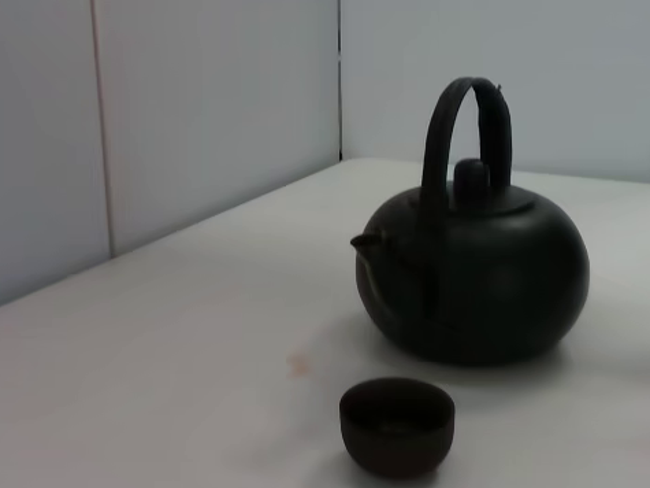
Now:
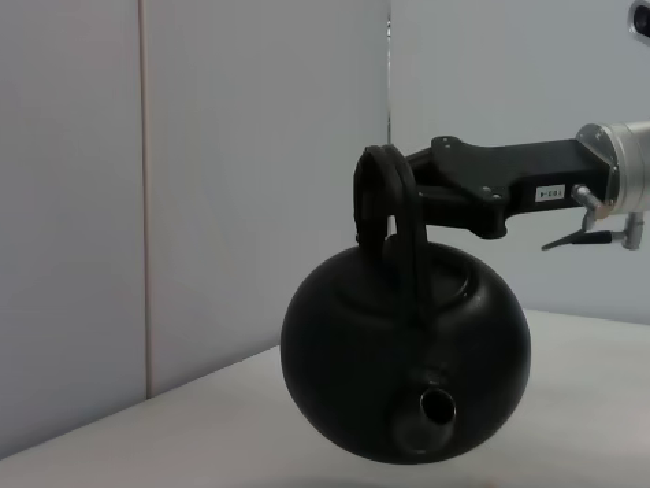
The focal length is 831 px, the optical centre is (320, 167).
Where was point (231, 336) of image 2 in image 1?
[190, 198]
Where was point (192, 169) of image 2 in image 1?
[143, 34]
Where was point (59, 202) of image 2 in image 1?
[11, 68]
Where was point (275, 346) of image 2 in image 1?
[232, 207]
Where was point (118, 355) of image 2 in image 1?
[80, 218]
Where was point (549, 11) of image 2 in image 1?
out of view
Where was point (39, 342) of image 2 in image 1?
[2, 205]
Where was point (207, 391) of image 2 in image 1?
[169, 249]
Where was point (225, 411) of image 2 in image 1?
[187, 267]
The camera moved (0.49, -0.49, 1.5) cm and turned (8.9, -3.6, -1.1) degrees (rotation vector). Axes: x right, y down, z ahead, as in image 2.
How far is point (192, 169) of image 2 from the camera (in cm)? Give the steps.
Match in image 1: (143, 34)
Lens distortion: small
With the camera's turn undone = (143, 34) rotated by (-8.9, 3.6, 1.1) degrees = (200, 162)
Parallax in x = 200 - 192 = 8 px, too small to triangulate
Estimated depth ≈ 68.0 cm
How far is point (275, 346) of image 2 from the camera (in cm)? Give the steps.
Match in image 1: (232, 207)
Lens distortion: small
With the camera's turn undone = (232, 207) rotated by (-8.9, 3.6, 1.1) degrees = (281, 337)
Parallax in y = 337 - 346 = -9 px, too small to triangulate
Estimated depth ≈ 78.6 cm
